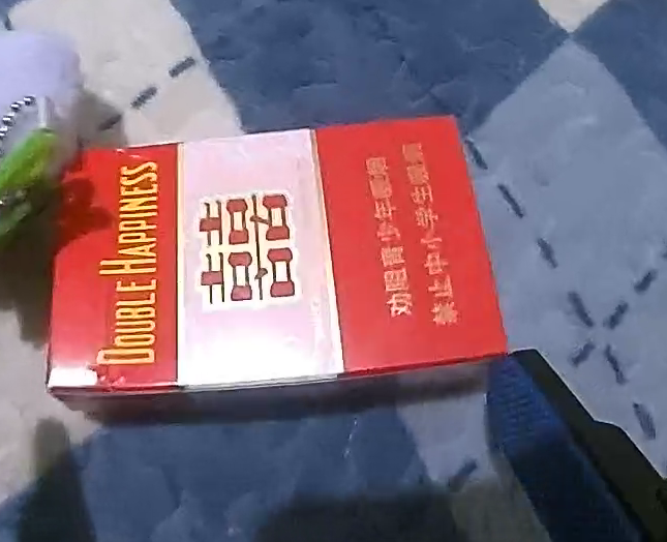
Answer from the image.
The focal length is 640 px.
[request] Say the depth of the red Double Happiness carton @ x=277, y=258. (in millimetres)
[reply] 139 mm
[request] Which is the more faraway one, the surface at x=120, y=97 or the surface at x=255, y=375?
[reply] the surface at x=120, y=97
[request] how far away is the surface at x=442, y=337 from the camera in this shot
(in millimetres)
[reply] 135 mm
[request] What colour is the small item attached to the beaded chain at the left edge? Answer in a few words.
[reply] bright green
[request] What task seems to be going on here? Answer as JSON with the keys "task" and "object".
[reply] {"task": "possibly reaching for or having just released a pack", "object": "Double Happiness cigarette pack"}
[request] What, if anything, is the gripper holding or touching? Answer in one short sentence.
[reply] The dark blue and black part at the lower right, which may be a gripper finger, is at the corner of the cigarette pack, but it isn't clear whether it is touching it.
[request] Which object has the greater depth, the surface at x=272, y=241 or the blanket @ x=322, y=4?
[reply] the blanket @ x=322, y=4
